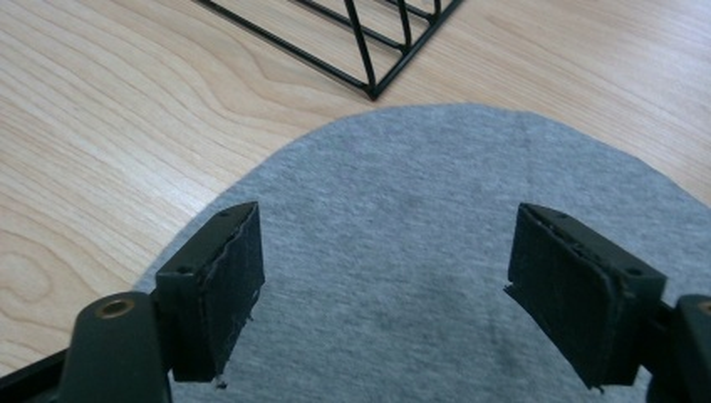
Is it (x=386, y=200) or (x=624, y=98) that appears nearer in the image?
(x=386, y=200)

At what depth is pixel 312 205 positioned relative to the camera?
5.37 inches

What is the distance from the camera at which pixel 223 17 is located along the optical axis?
0.186m

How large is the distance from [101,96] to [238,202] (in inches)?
3.40

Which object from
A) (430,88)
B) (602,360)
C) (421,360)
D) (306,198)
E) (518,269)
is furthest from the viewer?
(430,88)

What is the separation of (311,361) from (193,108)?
0.381 ft

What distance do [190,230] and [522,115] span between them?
0.144 metres

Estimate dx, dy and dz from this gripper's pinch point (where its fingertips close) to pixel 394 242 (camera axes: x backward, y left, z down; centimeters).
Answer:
(-2.1, -0.6, 0.6)

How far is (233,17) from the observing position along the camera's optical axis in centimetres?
18.5

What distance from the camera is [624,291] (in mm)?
64

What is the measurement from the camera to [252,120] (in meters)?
0.158

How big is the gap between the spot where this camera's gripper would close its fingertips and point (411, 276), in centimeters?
2.6

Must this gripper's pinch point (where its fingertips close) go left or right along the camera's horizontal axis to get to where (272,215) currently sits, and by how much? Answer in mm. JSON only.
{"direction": "left", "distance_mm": 39}

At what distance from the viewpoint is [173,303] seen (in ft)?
0.210

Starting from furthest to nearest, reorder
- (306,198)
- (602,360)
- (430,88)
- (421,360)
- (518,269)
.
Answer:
(430,88), (306,198), (421,360), (518,269), (602,360)

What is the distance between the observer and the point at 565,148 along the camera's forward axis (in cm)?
15.6

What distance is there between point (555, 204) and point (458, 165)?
0.041m

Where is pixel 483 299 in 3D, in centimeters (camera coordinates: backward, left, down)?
(-12.6, -4.5, 3.4)

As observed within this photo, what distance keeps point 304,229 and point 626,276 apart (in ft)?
0.313

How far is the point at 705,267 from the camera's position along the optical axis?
0.133 m

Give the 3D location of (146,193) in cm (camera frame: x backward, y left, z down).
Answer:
(-13.8, 7.9, -0.3)

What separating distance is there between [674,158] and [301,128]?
17.1cm

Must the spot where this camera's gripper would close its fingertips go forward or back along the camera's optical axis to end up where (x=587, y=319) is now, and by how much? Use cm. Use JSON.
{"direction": "back", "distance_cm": 4.1}

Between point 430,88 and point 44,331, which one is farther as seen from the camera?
point 430,88

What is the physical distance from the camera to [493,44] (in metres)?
0.192

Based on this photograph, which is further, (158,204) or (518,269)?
(158,204)

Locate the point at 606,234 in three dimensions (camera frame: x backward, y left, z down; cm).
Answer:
(-14.0, -9.7, 1.2)
